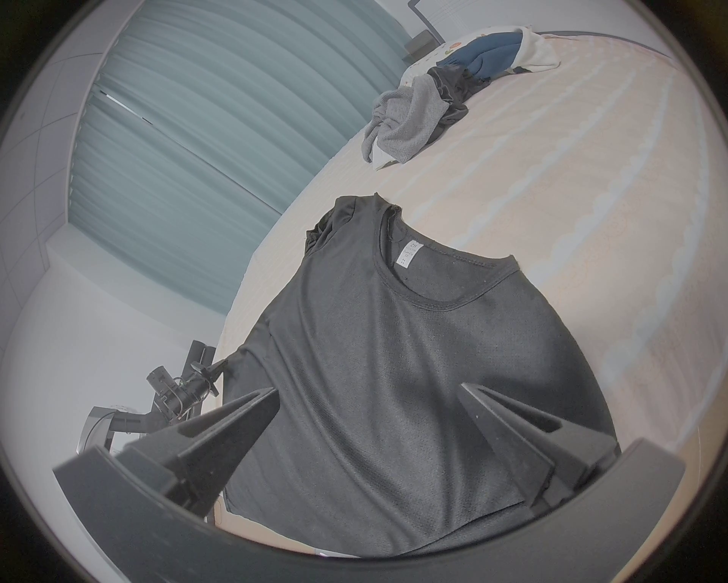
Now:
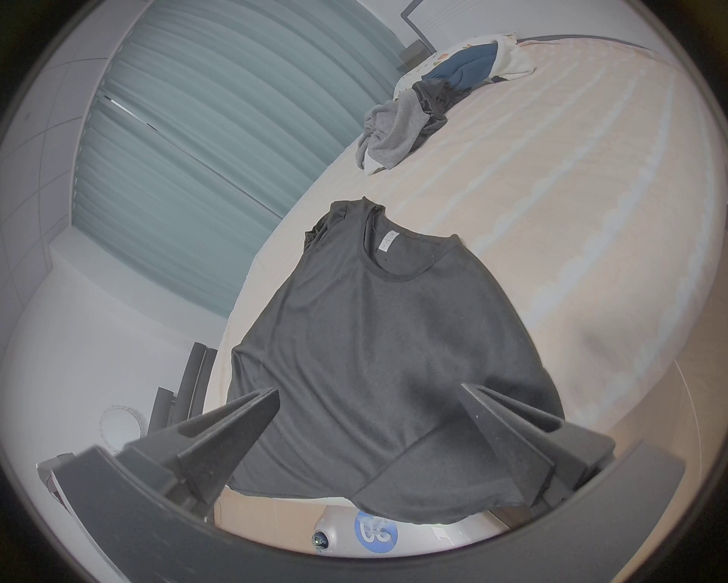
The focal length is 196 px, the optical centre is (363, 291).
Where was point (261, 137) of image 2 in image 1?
[259, 129]
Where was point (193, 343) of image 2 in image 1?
[192, 341]
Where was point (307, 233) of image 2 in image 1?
[309, 233]
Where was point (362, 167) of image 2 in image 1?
[369, 161]
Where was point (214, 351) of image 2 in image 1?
[212, 349]
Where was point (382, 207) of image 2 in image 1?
[399, 209]
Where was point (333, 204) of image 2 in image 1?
[339, 199]
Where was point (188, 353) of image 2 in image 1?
[186, 351]
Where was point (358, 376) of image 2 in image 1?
[376, 429]
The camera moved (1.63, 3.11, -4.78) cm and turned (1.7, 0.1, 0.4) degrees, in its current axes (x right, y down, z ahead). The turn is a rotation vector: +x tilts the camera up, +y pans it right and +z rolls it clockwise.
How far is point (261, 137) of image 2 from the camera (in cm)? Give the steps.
Match in image 1: (259, 129)
Lens distortion: too large to triangulate
Depth ≈ 113.0 cm
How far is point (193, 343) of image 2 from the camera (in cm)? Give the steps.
Match in image 1: (192, 341)
Lens distortion: too large to triangulate
Depth ≈ 181.9 cm
